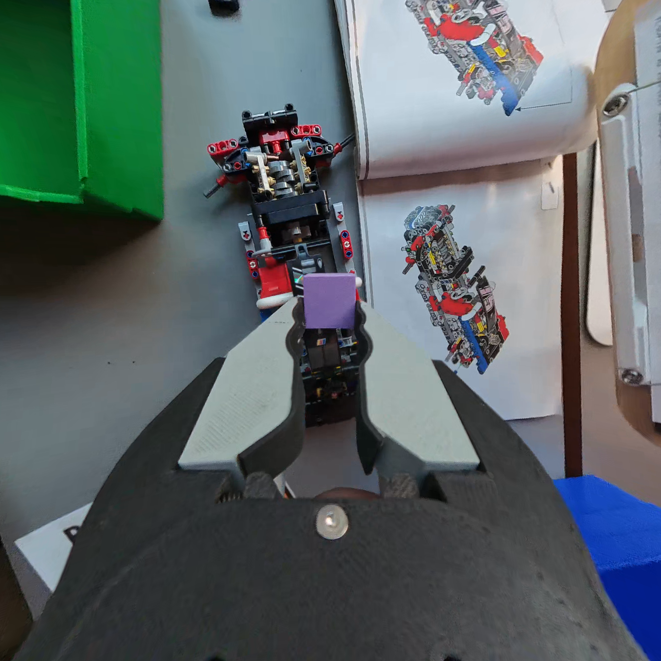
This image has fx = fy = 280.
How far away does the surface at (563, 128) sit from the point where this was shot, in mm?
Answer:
214 mm.
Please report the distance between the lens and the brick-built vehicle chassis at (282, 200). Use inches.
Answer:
7.7 in.
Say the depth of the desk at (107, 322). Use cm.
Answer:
24.5 cm.
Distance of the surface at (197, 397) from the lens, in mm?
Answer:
79 mm.
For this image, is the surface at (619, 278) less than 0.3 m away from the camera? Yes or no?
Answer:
Yes.
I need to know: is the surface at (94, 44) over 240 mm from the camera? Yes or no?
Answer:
No.
